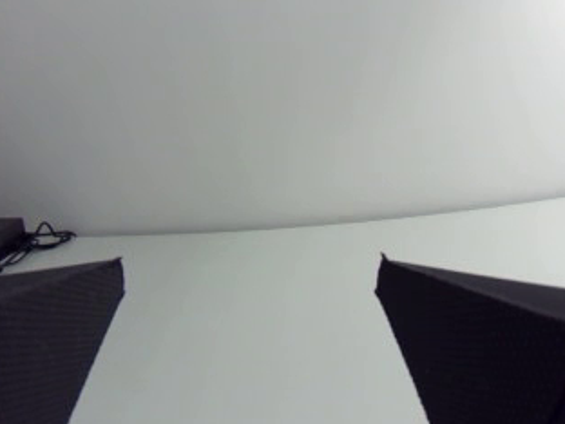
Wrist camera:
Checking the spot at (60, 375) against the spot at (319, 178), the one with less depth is the spot at (60, 375).
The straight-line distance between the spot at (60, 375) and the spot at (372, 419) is 311 millimetres.
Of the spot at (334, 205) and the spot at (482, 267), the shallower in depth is the spot at (482, 267).
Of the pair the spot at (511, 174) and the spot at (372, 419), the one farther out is the spot at (511, 174).
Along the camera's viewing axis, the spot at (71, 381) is 75 millimetres out.
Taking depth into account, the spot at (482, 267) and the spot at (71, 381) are 602 millimetres apart.
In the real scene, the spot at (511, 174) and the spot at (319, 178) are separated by 447 millimetres, point to point.
